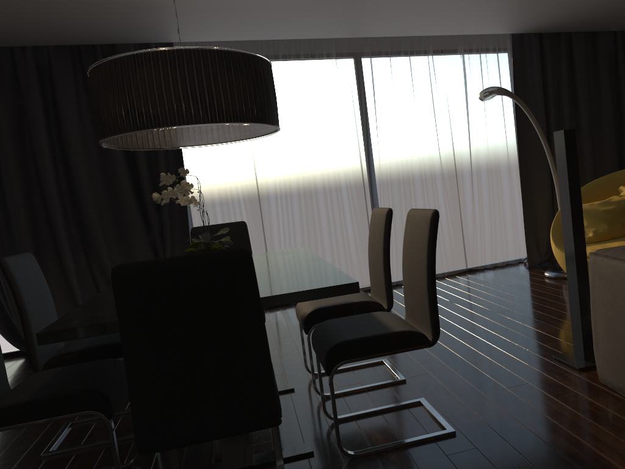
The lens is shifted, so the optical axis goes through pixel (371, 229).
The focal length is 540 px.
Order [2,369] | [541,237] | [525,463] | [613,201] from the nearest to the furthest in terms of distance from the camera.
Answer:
[525,463] < [2,369] < [613,201] < [541,237]

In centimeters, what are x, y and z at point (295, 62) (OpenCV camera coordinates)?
(-75, -165, 534)

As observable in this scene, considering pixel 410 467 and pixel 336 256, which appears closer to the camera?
pixel 410 467

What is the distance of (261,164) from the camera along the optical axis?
17.3 ft

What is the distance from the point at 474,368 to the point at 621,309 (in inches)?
39.9

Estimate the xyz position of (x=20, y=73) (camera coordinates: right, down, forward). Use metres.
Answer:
(-2.85, -1.26, 4.37)

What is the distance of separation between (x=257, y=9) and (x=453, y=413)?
3157 mm

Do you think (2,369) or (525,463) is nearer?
(525,463)

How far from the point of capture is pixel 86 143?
15.2ft

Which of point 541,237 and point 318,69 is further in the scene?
point 541,237

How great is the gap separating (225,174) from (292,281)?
3336mm

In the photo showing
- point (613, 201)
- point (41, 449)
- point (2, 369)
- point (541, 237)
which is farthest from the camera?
point (541, 237)

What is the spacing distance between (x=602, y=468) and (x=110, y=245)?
4.25 meters

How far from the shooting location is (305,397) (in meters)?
2.92

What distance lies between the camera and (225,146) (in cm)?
517

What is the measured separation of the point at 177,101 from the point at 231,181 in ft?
10.3

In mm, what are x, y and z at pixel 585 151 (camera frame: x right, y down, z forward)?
(2437, -887, 6109)

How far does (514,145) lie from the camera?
6.21 metres

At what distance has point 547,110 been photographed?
595 centimetres

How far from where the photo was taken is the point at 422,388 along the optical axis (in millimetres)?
2847

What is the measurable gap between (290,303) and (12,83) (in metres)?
3.97

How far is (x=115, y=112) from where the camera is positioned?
215cm

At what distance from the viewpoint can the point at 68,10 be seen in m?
3.60
